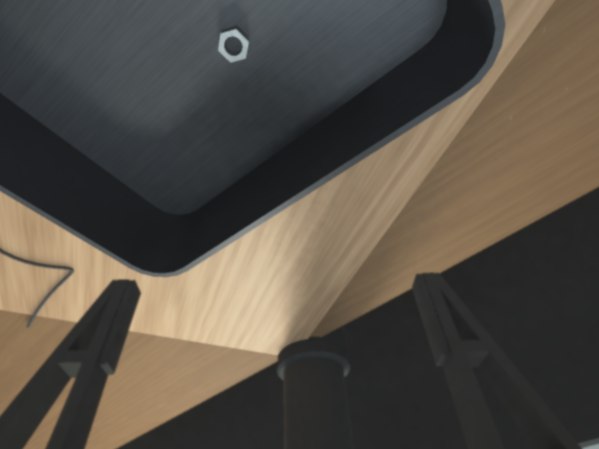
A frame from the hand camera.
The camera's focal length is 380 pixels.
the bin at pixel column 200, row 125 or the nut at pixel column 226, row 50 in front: the nut
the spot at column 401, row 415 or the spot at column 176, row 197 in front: the spot at column 176, row 197
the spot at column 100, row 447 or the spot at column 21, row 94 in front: the spot at column 21, row 94
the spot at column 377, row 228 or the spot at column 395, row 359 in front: the spot at column 377, row 228
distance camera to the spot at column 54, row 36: 218 mm
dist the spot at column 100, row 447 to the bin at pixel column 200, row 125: 678 mm
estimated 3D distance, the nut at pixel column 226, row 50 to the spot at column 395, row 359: 541 mm
